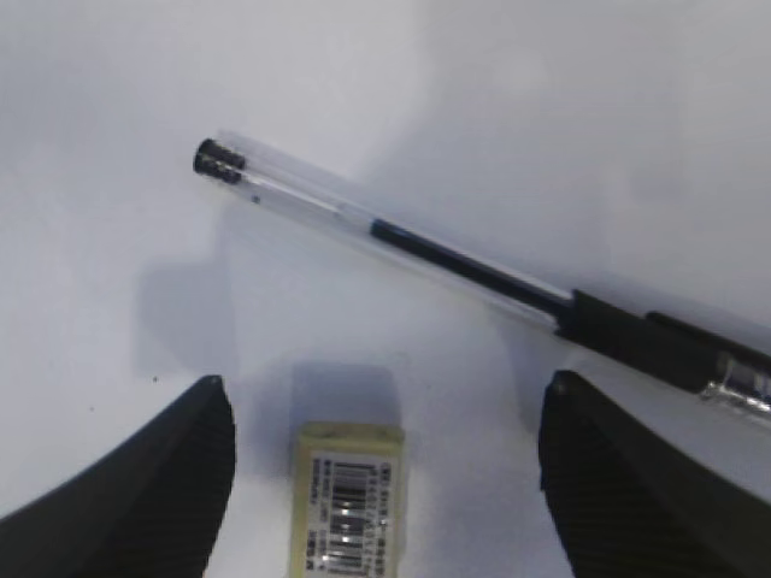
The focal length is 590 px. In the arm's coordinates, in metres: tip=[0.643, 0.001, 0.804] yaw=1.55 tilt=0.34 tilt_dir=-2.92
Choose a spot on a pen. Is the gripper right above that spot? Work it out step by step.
Pen: pixel (482, 271)
Going straight down, the gripper lands at: (384, 378)
Offset right in the picture ≈ 0.021 m
Offset up in the picture ≈ 0.024 m
Picture right, in the arm's axes = (cos(yaw), sin(yaw)) = (cos(1.55), sin(1.55)) = (0.021, 1.000)
Picture up, in the arm's axes = (-sin(yaw), cos(yaw)) = (-1.000, 0.021)
Move = offset right × picture right + offset up × picture up = 0.021 × (0.021, 1.000) + 0.024 × (-1.000, 0.021) = (-0.024, 0.022) m
Target = tip + move = (0.643, 0.001) + (-0.024, 0.022) = (0.619, 0.023) m
Length of the move = √((-0.024)² + 0.022²) = 0.033 m
Lined up (within 0.02 m)? 0.033 ≥ 0.02, so no
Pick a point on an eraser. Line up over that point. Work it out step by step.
Eraser: pixel (347, 499)
Going straight down, the gripper lands at: (384, 378)
Offset right in the picture ≈ -0.007 m
Offset up in the picture ≈ -0.020 m
Picture right, in the arm's axes = (cos(yaw), sin(yaw)) = (cos(1.55), sin(1.55)) = (0.021, 1.000)
Picture up, in the arm's axes = (-sin(yaw), cos(yaw)) = (-1.000, 0.021)
Move = offset right × picture right + offset up × picture up = -0.007 × (0.021, 1.000) + (-0.020) × (-1.000, 0.021) = (0.020, -0.007) m
Target = tip + move = (0.643, 0.001) + (0.020, -0.007) = (0.663, -0.006) m
Length of the move = √(0.020² + (-0.007)²) = 0.021 m
Lined up before the move (within 0.02 m)? 0.021 ≥ 0.02, so no
